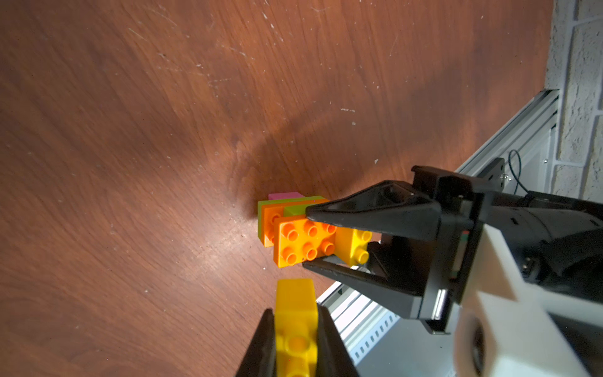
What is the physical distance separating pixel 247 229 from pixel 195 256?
0.164 ft

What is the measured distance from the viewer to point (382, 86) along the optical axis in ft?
0.765

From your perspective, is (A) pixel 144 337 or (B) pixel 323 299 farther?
(B) pixel 323 299

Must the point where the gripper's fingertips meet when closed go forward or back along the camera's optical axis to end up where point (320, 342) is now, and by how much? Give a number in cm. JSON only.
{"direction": "back", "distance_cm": 2.9}

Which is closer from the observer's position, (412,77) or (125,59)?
(125,59)

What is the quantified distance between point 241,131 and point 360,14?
0.510 feet

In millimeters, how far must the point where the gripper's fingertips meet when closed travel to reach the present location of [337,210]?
69

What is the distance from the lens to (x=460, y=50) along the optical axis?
0.274m

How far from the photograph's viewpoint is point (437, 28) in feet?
0.811

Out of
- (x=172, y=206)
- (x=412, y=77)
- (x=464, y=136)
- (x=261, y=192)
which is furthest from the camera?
(x=464, y=136)

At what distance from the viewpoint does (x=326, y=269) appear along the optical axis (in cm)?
15.0

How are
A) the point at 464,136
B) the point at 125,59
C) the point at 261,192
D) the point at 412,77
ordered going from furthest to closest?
the point at 464,136
the point at 412,77
the point at 261,192
the point at 125,59

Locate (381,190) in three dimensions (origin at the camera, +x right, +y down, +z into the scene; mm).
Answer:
(69, -3, 172)

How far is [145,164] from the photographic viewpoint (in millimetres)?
155

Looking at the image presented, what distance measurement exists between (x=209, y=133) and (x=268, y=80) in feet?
0.213

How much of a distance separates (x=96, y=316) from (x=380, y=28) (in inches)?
13.77

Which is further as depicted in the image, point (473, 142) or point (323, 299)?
point (473, 142)

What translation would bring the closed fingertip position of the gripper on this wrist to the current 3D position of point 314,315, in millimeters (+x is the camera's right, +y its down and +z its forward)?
(6, -12, -24)

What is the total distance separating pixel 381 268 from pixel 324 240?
0.046m

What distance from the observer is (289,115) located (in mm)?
194

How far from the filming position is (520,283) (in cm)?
8.4

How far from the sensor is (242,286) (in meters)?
0.217

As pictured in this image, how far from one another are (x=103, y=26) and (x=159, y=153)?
0.075 meters

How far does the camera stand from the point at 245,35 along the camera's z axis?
163mm

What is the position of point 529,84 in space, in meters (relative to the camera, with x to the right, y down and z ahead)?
(0.411, -0.181, 0.371)

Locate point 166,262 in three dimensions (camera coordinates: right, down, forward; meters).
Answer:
(-0.110, 0.054, 0.179)

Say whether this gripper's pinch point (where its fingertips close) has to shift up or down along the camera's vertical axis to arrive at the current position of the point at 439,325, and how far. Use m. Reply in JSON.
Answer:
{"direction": "down", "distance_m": 0.030}
